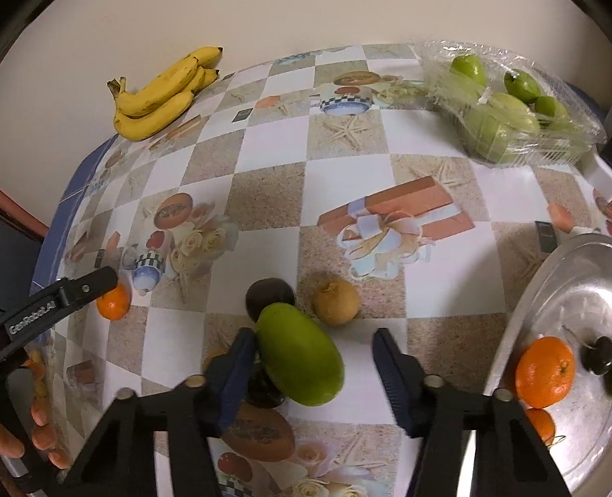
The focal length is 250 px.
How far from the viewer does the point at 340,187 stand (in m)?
0.18

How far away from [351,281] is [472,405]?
100 mm

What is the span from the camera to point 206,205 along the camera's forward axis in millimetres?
208

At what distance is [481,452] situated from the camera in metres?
0.04

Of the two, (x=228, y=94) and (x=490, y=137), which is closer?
(x=490, y=137)

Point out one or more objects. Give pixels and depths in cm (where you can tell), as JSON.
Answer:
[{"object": "metal plate", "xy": [591, 429]}, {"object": "brown round fruit", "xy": [336, 301], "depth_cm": 12.5}, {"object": "dark round fruit", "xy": [270, 299], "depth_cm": 13.4}, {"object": "green oval fruit", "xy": [299, 356], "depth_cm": 10.4}]

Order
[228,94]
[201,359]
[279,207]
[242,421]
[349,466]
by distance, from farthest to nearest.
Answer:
[228,94]
[279,207]
[201,359]
[242,421]
[349,466]

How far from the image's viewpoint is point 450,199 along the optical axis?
152 millimetres

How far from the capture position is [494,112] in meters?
0.13

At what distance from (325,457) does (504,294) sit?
0.15 m

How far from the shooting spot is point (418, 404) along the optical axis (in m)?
0.06

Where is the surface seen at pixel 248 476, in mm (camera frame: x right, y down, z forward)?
(-39, 145, 108)

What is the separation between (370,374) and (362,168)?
0.468ft

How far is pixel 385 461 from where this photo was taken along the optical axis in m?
0.10

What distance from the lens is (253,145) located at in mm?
223

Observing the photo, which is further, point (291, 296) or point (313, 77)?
point (313, 77)

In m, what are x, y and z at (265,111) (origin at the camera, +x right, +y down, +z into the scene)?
(-0.045, -0.152, 0.245)

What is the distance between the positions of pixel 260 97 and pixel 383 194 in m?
0.21
